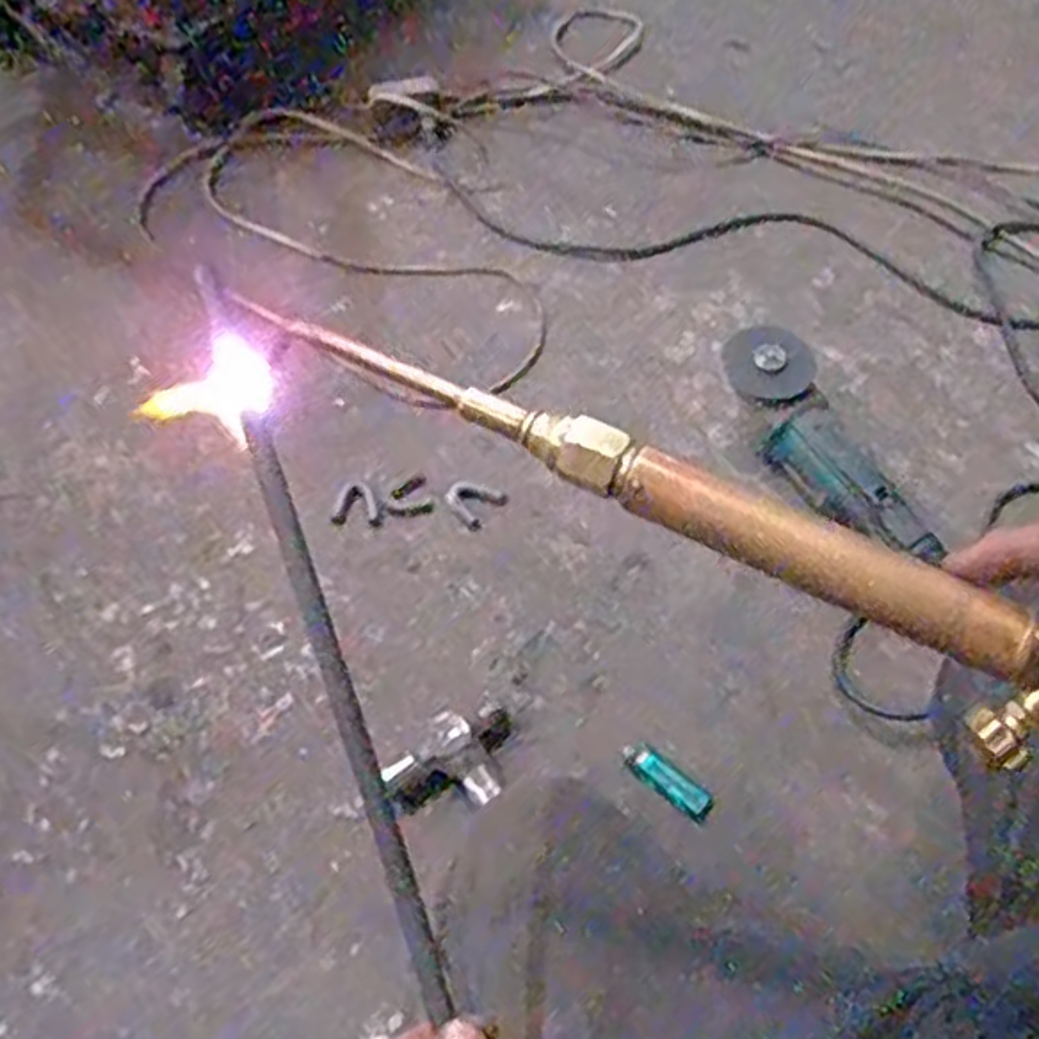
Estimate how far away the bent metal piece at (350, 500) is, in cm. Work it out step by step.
Endpoints: (330, 515), (384, 515)
Physical span ~ 5.1 cm
Span in pixels = 384 - 330 = 54 px
Focal length ~ 1000 px
Distance = focal length * physical span / span in pixels = 1000 * 5.1 / 54 = 94.4 cm
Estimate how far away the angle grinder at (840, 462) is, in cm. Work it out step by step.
Endpoints: (767, 323), (929, 562)
Physical span ~ 27.4 cm
Span in pixels = sqrt((929 - 767)**2 + (562 - 323)**2) = 289 px
Distance = focal length * physical span / span in pixels = 1000 * 27.4 / 289 = 94.8 cm
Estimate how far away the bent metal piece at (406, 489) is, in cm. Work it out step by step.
Endpoints: (384, 504), (434, 504)
Physical span ~ 4.8 cm
Span in pixels = 434 - 384 = 50 px
Distance = focal length * physical span / span in pixels = 1000 * 4.8 / 50 = 96.0 cm
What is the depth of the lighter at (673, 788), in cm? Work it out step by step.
Endpoints: (626, 748), (709, 814)
Physical span ~ 8.8 cm
Span in pixels = sqrt((709 - 626)**2 + (814 - 748)**2) = 106 px
Distance = focal length * physical span / span in pixels = 1000 * 8.8 / 106 = 83.0 cm
